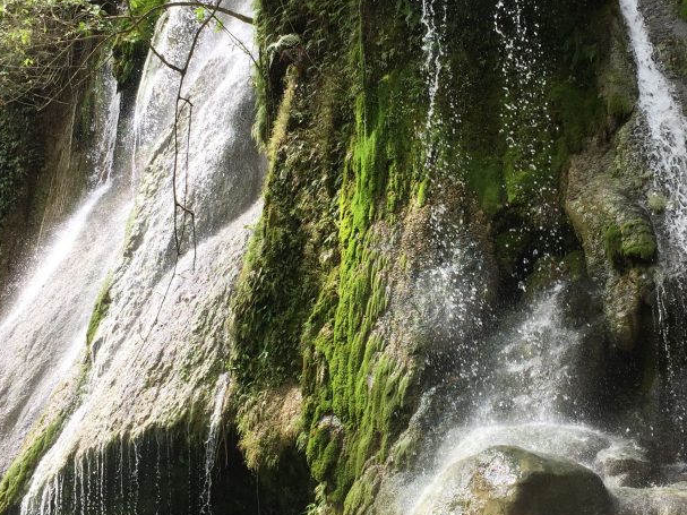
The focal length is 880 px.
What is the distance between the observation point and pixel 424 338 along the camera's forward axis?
658 cm

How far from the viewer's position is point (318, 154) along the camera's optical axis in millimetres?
8445

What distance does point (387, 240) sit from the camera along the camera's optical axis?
7170 mm

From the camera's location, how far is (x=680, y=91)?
7113mm

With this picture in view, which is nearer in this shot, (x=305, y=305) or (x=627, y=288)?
(x=627, y=288)

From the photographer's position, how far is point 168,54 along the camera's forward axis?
42.1 feet

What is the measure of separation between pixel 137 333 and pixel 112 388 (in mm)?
716

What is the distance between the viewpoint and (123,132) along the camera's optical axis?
1395cm

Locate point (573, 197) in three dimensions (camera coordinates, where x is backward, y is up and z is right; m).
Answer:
(-6.89, 0.48, 1.82)

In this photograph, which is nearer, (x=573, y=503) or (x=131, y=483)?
(x=573, y=503)

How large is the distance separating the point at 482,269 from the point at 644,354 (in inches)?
56.5

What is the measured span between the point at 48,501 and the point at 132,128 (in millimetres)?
6492

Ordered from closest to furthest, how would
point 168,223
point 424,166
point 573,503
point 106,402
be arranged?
1. point 573,503
2. point 424,166
3. point 106,402
4. point 168,223

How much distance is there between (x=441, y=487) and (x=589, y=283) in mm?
2263

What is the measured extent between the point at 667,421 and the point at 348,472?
2.40m

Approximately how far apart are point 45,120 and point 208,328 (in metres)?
9.15

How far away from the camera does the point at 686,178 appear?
6627mm

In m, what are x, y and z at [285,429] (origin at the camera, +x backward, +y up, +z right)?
(-7.69, -1.49, -0.50)

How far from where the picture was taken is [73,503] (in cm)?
827

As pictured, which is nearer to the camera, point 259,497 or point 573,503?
point 573,503

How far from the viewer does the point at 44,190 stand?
51.5 feet

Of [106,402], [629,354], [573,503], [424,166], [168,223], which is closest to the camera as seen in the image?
[573,503]

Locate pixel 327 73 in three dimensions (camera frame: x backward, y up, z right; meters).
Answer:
(-8.67, 1.82, -0.15)
